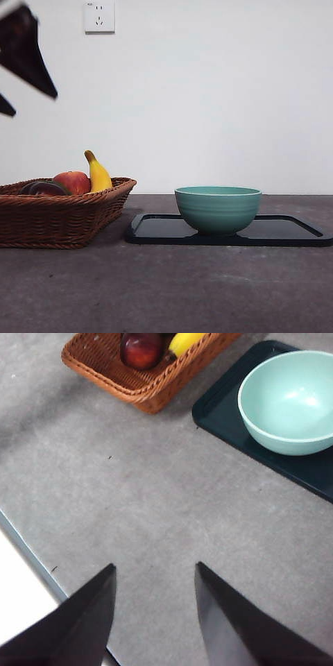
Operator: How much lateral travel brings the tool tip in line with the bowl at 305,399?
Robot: Just about 7.0 inches to the right.
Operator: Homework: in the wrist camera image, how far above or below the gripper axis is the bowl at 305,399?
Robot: I'd say 1.9 inches up.
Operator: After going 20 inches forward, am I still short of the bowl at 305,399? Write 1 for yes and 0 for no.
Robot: 0
